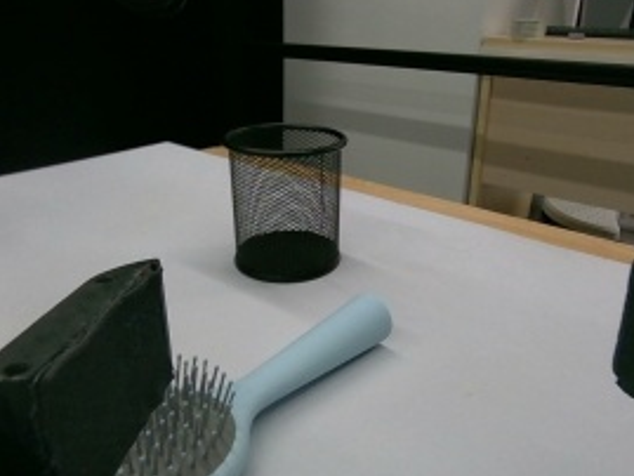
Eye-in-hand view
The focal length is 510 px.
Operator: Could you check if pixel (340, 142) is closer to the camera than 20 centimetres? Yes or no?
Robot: No.
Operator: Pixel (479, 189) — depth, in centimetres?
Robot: 159.4 centimetres.
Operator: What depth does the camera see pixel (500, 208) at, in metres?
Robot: 1.796 metres.
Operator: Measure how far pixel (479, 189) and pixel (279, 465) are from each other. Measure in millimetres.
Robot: 1493 millimetres.
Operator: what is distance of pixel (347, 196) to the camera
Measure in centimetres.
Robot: 54.8 centimetres.
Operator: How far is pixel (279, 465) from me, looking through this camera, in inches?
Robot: 8.7 inches.
